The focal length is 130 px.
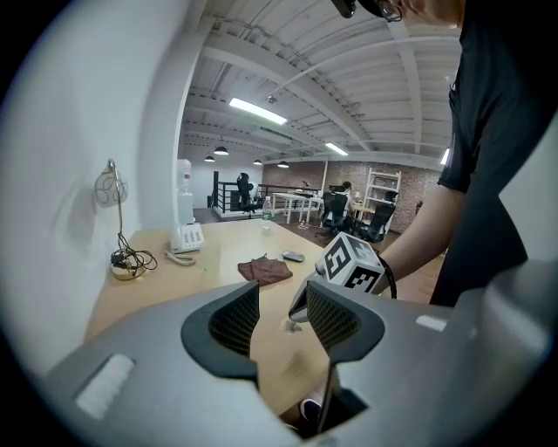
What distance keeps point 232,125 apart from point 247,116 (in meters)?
1.384

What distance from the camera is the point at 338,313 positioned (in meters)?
0.060

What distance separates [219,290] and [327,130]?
15.782 feet

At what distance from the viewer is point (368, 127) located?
2.787m

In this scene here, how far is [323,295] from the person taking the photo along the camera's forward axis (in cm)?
7.5

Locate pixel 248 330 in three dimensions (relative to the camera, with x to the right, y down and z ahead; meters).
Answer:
(-0.022, 0.078, 0.077)

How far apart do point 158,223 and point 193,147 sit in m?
5.351

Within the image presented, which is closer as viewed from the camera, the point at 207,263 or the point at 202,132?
the point at 207,263

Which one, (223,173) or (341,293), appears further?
(223,173)

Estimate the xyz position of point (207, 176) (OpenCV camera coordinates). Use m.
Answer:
(-3.095, -1.866, 5.002)

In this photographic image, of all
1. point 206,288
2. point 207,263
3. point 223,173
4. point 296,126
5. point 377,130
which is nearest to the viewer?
point 206,288

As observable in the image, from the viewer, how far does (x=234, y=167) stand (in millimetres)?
5298

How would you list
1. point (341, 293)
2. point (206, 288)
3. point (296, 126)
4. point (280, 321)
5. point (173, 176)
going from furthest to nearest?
point (296, 126) → point (173, 176) → point (206, 288) → point (280, 321) → point (341, 293)

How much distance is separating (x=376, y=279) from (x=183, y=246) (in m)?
0.690

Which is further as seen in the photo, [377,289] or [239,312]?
[377,289]

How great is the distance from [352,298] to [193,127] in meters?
5.593

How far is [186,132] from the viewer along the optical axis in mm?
3646

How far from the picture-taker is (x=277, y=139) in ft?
14.316

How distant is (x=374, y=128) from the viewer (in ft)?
8.924

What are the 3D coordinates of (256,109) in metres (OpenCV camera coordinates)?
(-0.428, -2.031, 1.961)

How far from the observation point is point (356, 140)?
3.181m

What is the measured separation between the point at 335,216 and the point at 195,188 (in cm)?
538.7

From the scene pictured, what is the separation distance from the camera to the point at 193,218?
172.0cm
